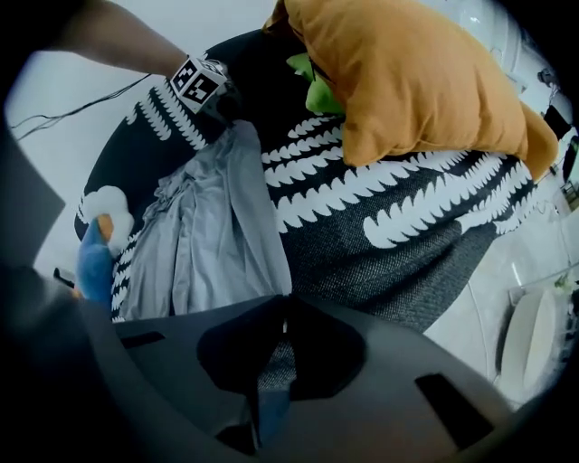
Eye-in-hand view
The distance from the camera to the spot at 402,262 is four inches.
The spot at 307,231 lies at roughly six inches from the camera.
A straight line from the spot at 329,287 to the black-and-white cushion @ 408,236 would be four inches long.
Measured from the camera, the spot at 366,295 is four inches away.
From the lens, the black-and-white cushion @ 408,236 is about four inches away.
